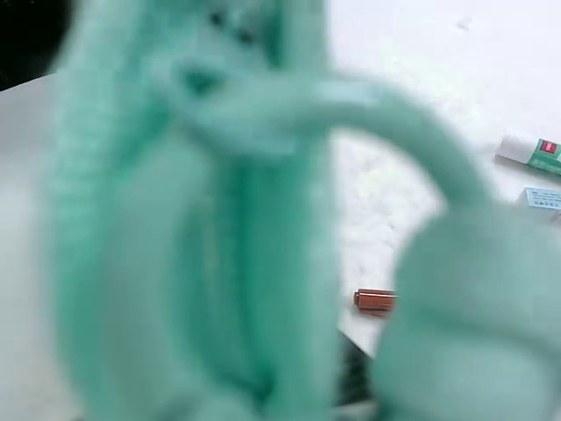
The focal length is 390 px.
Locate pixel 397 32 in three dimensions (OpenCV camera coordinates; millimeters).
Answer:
(115, -176, 390)

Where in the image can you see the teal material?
(219, 228)

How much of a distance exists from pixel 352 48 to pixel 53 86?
11.22 inches

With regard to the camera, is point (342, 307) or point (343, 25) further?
point (343, 25)

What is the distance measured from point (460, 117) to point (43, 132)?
13.80 inches

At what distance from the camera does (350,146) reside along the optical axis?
1.021 feet

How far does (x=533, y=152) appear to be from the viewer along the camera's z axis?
0.905ft

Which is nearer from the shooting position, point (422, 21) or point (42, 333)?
point (42, 333)

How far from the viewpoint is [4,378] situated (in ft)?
0.756

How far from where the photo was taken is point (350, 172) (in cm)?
29.6

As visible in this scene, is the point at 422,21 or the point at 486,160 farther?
the point at 422,21

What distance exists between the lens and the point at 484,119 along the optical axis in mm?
315

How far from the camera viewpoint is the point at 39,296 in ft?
0.851

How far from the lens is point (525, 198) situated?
25.4 centimetres

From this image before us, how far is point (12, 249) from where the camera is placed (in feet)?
0.925

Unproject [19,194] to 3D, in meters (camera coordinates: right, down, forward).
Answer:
(-0.203, -0.013, 0.310)

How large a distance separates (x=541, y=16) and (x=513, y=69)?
96mm
